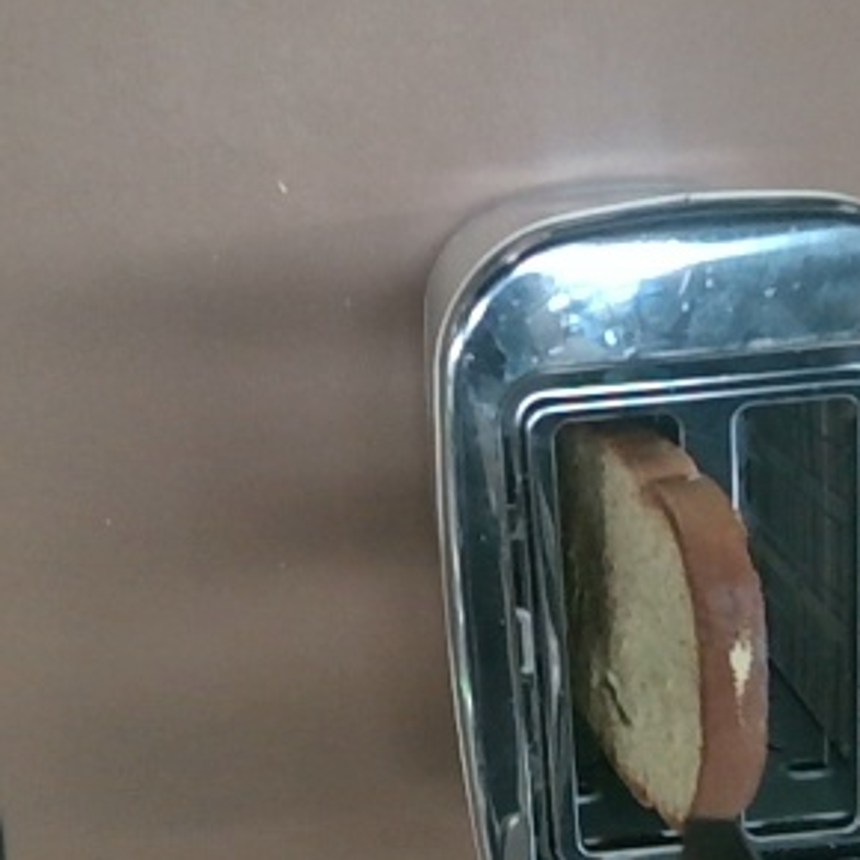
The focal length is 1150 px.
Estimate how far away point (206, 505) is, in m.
0.517
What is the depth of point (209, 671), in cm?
53.4
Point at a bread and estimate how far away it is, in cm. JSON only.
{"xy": [656, 570], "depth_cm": 30.6}
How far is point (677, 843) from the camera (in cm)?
36.1
